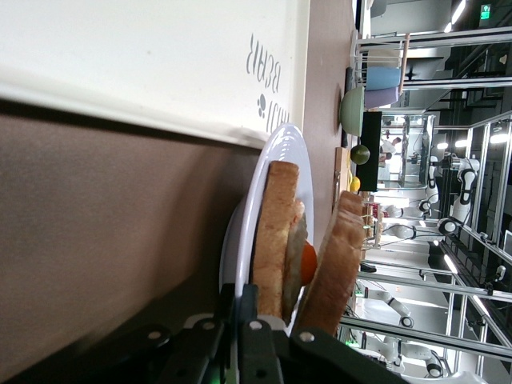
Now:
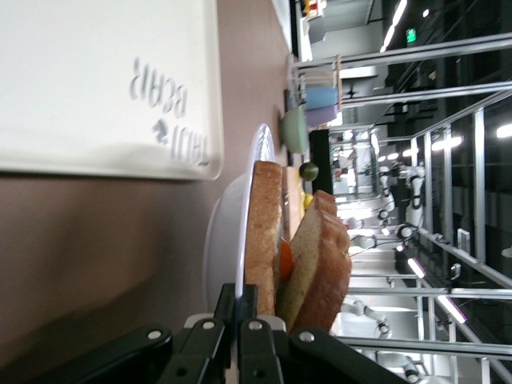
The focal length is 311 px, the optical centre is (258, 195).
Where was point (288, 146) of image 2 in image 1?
[343, 126]
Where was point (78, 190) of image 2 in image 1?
[209, 155]
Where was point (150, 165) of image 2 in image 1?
[252, 137]
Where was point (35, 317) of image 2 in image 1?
[180, 260]
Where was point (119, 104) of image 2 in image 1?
[238, 78]
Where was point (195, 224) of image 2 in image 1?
hidden
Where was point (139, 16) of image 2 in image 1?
out of view
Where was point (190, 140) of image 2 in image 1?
[279, 115]
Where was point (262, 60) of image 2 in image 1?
[334, 36]
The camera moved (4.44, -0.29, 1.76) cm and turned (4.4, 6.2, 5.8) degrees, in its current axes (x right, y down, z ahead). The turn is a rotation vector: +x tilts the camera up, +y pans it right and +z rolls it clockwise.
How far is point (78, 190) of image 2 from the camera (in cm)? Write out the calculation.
In image 1: (209, 155)
Lens distortion: small
With the camera's turn undone = (209, 155) rotated by (-4.4, -6.2, -5.8) degrees = (172, 185)
Parallax in x = 172 − 78 = 94 px
Pixels from centre = 172 − 258 = -86 px
Depth = (focal length × move right − pixels from centre × move ahead) ÷ parallax = (311 × 4.44 − (-86) × 1.76) ÷ 94 = (1380.84 − (-151.36)) ÷ 94 = 1532.2 ÷ 94 = 16.3 cm
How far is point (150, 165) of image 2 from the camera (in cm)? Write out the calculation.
In image 1: (252, 137)
Lens distortion: small
With the camera's turn undone = (252, 137) rotated by (-4.4, -6.2, -5.8) degrees = (214, 164)
Parallax in x = 214 − 150 = 64 px
Pixels from centre = 214 − 258 = -44 px
Depth = (focal length × move right − pixels from centre × move ahead) ÷ parallax = (311 × 4.44 − (-44) × 1.76) ÷ 64 = (1380.84 − (-77.44)) ÷ 64 = 1458.28 ÷ 64 = 22.8 cm
